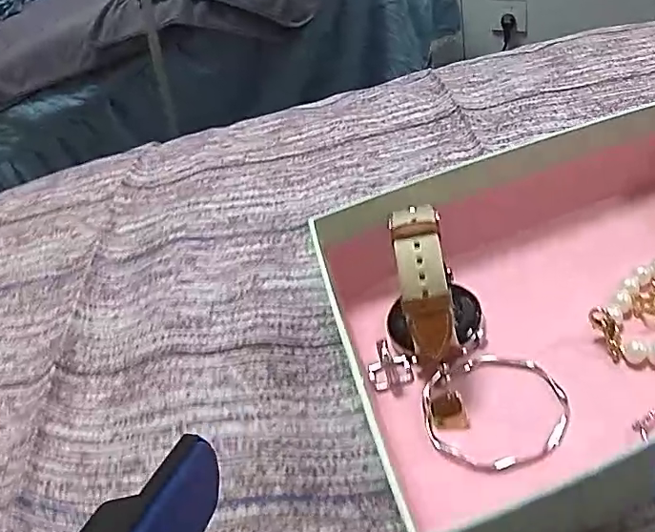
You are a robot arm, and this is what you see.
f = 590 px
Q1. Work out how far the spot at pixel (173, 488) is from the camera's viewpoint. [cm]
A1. 9.8 centimetres

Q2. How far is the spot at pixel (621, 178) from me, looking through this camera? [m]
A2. 0.264 metres

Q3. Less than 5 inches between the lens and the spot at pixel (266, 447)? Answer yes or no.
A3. no

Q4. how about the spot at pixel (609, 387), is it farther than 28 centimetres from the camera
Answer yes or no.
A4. no

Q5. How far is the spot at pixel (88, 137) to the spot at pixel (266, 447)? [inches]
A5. 35.7 inches

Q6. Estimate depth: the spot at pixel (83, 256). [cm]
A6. 34.4 centimetres

